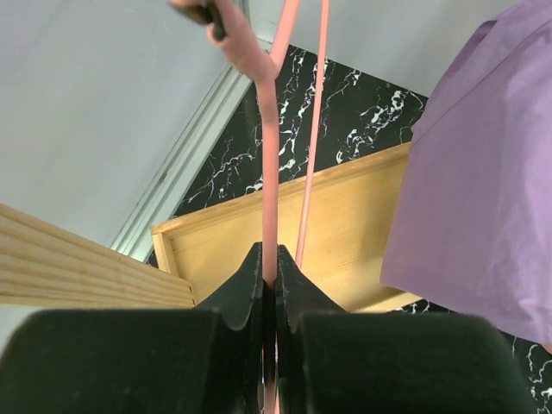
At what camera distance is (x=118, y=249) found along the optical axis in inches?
23.11

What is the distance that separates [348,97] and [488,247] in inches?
18.33

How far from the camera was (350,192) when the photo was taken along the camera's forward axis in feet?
1.91

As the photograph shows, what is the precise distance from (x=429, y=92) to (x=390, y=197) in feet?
0.76

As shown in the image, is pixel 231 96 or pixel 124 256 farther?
pixel 231 96

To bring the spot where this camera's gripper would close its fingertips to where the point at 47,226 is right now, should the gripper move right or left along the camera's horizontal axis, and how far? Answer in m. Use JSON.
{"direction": "left", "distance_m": 0.130}

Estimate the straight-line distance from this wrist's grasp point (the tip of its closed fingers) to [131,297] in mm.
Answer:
183

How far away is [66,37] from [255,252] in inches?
14.21

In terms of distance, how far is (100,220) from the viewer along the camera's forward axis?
21.39 inches

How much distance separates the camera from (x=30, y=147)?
364 mm

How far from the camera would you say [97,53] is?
393 mm

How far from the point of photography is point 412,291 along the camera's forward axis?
0.35 meters

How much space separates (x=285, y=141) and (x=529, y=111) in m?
0.41

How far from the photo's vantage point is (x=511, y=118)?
0.25 m

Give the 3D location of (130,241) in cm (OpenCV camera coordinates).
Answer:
(-25.4, 5.5, 58.1)

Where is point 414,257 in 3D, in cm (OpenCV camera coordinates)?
(15.0, 5.2, 36.7)

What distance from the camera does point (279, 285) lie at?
0.10 meters

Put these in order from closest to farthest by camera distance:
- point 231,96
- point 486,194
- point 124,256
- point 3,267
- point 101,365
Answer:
1. point 101,365
2. point 3,267
3. point 486,194
4. point 124,256
5. point 231,96

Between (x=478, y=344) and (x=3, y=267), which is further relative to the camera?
(x=3, y=267)

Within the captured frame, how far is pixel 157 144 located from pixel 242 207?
205 mm

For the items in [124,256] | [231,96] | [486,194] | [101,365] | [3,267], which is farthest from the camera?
[231,96]

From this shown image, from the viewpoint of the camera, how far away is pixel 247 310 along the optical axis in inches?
3.06

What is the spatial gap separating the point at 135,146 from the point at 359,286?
42.5 centimetres

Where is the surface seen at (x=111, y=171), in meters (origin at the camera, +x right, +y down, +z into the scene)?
(-0.256, -0.060, 0.516)

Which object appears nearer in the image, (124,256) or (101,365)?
(101,365)

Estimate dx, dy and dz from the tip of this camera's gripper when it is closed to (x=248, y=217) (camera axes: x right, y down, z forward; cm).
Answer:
(-4.6, -0.7, 41.8)

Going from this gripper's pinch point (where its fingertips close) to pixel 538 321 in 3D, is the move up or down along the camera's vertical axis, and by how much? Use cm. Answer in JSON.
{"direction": "down", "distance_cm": 5.2}
